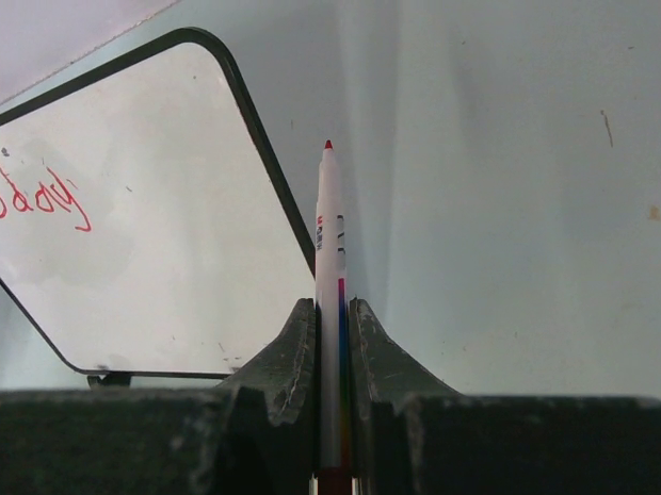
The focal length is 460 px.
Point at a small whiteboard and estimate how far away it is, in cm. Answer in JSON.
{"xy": [112, 196], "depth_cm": 26.3}
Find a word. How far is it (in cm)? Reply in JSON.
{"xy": [49, 197], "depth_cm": 27.4}
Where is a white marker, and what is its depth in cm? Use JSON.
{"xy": [335, 473], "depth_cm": 9.3}
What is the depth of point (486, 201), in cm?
29.3
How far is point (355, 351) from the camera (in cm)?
10.5
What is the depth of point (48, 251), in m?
0.298
